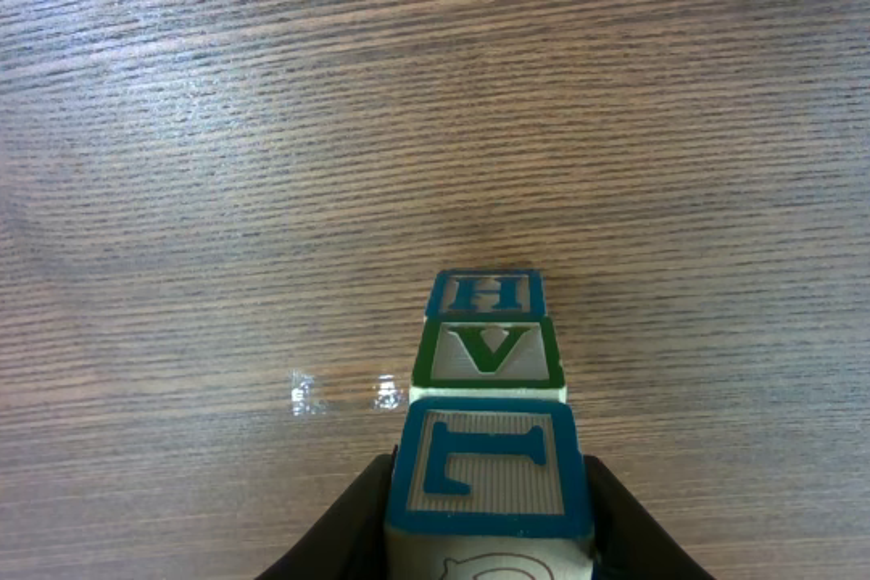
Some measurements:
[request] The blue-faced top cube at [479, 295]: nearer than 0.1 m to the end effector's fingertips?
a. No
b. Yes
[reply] b. Yes
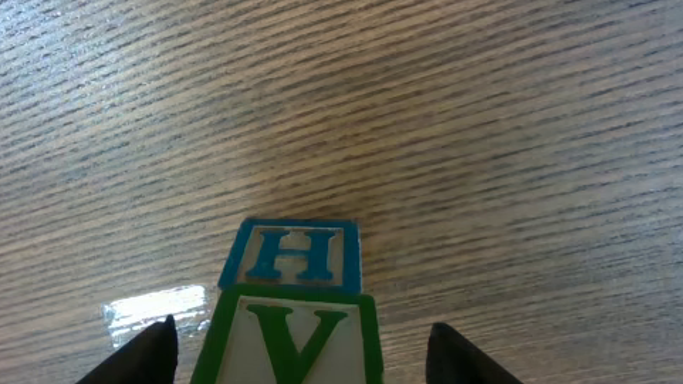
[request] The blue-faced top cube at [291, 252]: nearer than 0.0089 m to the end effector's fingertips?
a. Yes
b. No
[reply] b. No
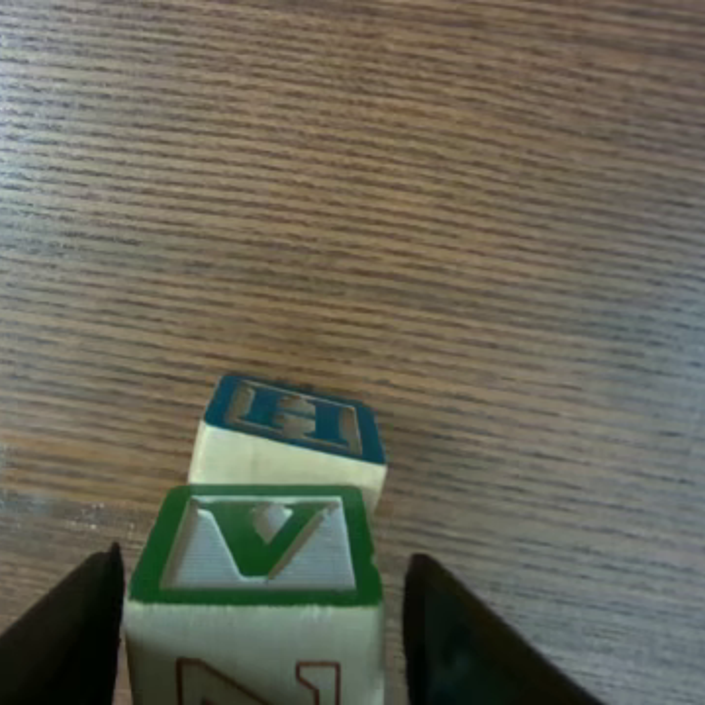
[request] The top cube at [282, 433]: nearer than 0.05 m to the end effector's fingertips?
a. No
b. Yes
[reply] b. Yes
